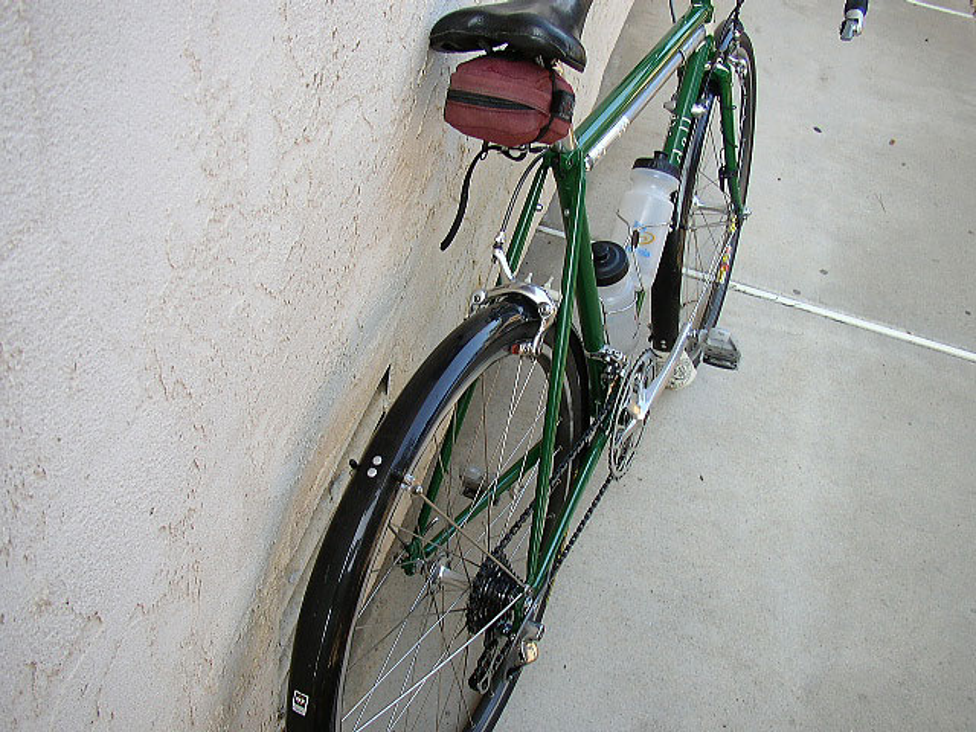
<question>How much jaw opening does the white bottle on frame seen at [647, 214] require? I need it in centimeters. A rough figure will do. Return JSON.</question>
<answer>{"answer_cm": 7}</answer>
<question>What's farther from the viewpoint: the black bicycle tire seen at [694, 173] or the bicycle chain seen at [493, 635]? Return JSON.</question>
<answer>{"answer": "black bicycle tire"}</answer>
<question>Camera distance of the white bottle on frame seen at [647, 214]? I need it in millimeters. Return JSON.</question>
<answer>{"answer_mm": 1995}</answer>
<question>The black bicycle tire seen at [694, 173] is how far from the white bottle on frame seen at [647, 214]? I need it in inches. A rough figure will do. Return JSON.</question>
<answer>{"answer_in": 5}</answer>
